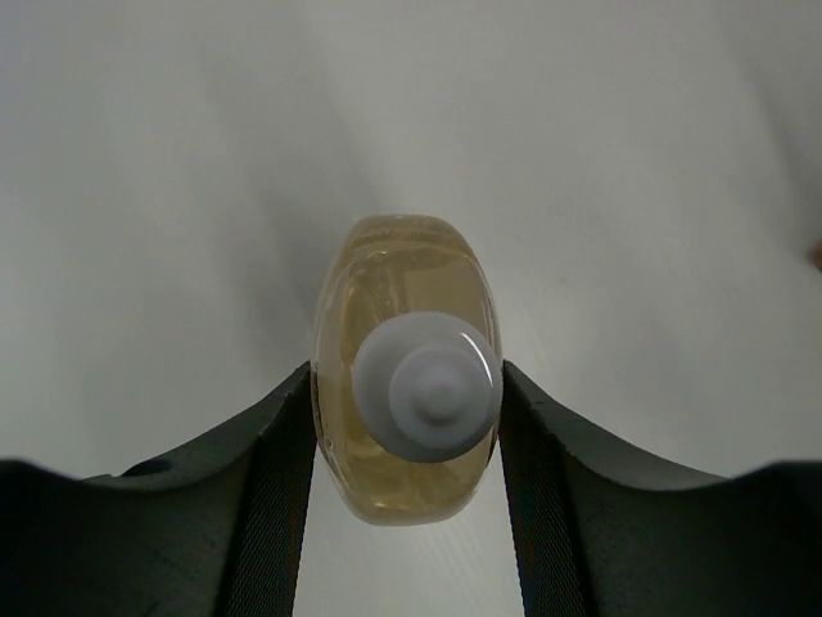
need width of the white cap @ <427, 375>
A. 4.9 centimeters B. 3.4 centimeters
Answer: B. 3.4 centimeters
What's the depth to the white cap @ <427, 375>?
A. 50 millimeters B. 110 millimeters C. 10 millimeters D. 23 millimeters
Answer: B. 110 millimeters
